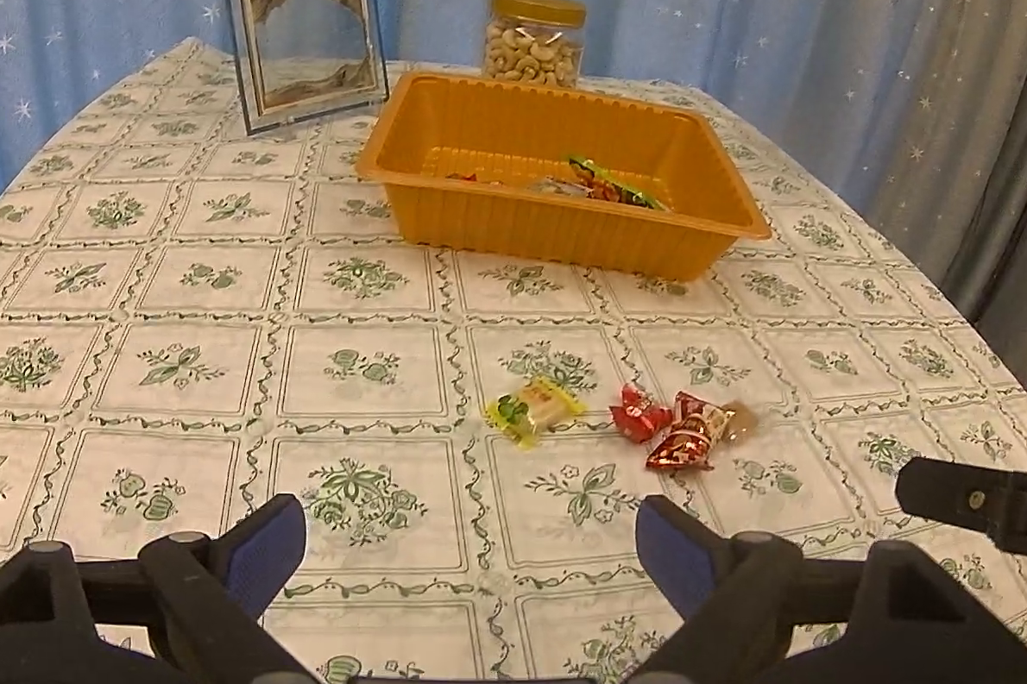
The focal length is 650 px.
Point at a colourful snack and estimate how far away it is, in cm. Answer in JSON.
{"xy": [538, 404], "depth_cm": 31.9}
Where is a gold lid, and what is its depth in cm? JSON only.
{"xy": [538, 6], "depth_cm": 54.5}
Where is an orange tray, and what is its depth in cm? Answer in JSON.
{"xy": [437, 127], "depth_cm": 54.8}
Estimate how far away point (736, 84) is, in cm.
98.0
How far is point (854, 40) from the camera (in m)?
0.852
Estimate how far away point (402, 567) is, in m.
0.252
